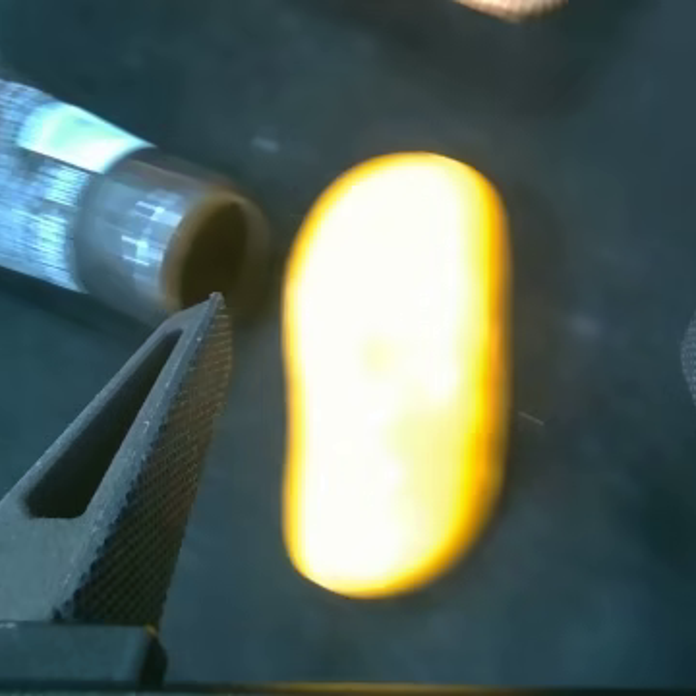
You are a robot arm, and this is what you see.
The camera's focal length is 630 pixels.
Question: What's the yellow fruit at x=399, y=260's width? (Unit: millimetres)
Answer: 59 mm.

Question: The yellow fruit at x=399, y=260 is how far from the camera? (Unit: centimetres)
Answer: 16.1 cm.

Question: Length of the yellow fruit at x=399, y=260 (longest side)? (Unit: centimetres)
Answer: 11.6 cm.

